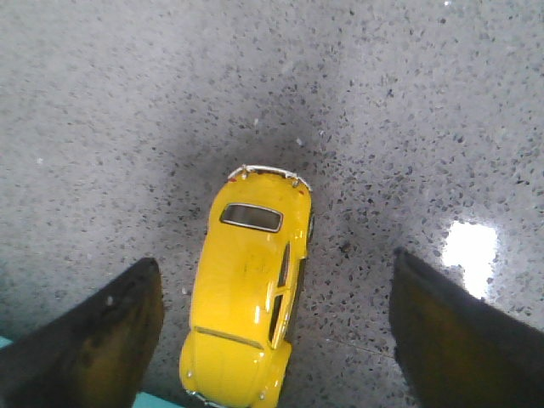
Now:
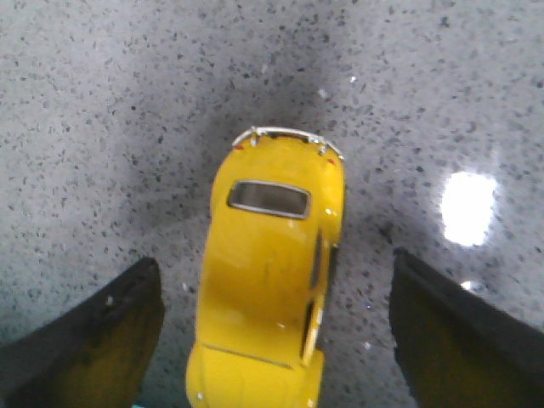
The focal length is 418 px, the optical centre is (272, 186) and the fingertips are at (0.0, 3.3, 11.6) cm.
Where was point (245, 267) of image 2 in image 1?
[229, 268]
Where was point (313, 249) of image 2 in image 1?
[282, 255]
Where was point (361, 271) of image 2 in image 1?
[324, 280]
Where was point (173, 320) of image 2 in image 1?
[173, 319]
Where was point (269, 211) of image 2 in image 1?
[251, 226]
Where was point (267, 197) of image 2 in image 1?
[250, 216]
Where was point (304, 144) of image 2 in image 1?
[282, 178]
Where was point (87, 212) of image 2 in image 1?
[110, 229]
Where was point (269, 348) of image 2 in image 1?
[245, 331]
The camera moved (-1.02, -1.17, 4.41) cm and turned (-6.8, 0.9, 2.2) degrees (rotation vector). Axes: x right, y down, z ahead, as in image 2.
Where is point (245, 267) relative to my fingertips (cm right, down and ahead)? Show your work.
Match in image 1: (229, 268)
Lens distortion: small
With the camera's turn undone = (229, 268) rotated by (6.8, -0.9, -2.2) degrees = (225, 219)
Shift in y = 219 - 267 = -48 px
Pixels from centre = 219 - 186 = 33 px
Depth = (focal length * move down - pixels from centre * move ahead) / shift = (418 * (-1.17) - 33 * 4.41) / (-48) = (-489.06 - 145.53) / (-48) = -634.59 / (-48) = 13.2 cm
Right of the camera = (x - centre x) * depth / focal length = (245 - 272) * 13.2 / 418 = -0.9 cm
Down from the camera = (y - centre y) * depth / focal length = (267 - 186) * 13.2 / 418 = 2.6 cm
From the fingertips = (right, down, depth) - fingertips = (-0.9, 2.6, 13.2) - (0.0, 3.3, 11.6) = (-0.9, -0.7, 1.6) cm
Between the fingers? no
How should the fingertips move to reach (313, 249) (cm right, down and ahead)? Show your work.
Match in image 1: (282, 255)
Lens distortion: small
With the camera's turn undone = (282, 255) rotated by (6.8, -0.9, -2.2) degrees = (277, 204)
Shift in y = 204 - 249 = -45 px
Pixels from centre = 204 - 186 = 18 px
Depth = (focal length * move down - pixels from centre * move ahead) / shift = (418 * (-1.17) - 18 * 4.41) / (-45) = (-489.06 - 79.38) / (-45) = -568.44 / (-45) = 12.6 cm
Right of the camera = (x - centre x) * depth / focal length = (313 - 272) * 12.6 / 418 = 1.2 cm
Down from the camera = (y - centre y) * depth / focal length = (249 - 186) * 12.6 / 418 = 1.9 cm
From the fingertips = (right, down, depth) - fingertips = (1.2, 1.9, 12.6) - (0.0, 3.3, 11.6) = (1.2, -1.4, 1.0) cm
Between the fingers? maybe
